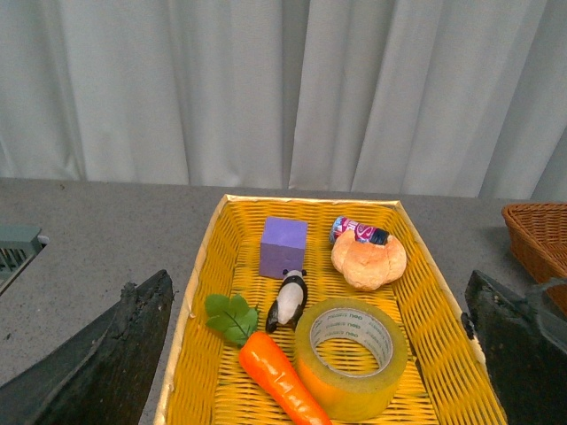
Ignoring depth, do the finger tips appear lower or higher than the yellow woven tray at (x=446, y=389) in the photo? Higher.
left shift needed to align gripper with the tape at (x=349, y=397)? No.
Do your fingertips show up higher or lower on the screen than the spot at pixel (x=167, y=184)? Lower.
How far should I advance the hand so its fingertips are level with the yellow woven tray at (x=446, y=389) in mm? 136 millimeters.
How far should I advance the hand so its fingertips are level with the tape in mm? 111 millimeters.
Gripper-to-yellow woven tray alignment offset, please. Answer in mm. Right 151 millimeters, then down 252 millimeters.
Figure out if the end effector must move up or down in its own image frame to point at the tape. Down.
